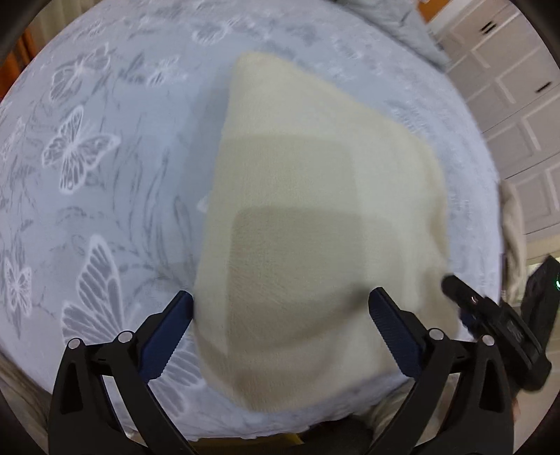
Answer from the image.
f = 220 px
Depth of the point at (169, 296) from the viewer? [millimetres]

141

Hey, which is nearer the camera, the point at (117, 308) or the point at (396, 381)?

point at (117, 308)

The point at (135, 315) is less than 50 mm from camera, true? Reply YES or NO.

NO.

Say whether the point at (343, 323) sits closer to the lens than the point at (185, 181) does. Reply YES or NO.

YES.

